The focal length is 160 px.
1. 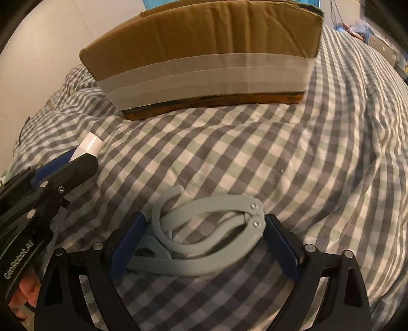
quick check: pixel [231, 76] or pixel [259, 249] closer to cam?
pixel [259, 249]
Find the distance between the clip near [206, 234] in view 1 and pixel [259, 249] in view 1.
3.5 cm
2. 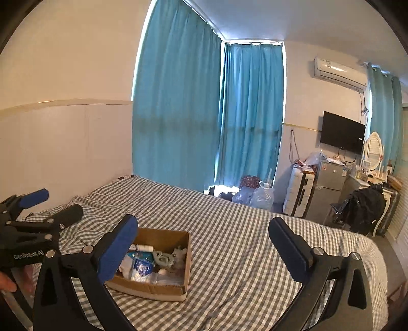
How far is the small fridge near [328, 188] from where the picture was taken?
139.4 cm
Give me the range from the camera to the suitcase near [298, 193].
155.8 cm
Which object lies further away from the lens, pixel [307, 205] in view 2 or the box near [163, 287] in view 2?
pixel [307, 205] in view 2
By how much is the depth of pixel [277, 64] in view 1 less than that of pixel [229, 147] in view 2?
223.1 cm
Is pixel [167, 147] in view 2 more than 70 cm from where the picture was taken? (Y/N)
Y
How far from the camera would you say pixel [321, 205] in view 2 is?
146.3 cm
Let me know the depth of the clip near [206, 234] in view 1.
9.5 cm
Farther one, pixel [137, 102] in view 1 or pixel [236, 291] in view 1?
pixel [137, 102] in view 1
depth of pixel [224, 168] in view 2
244.3 cm
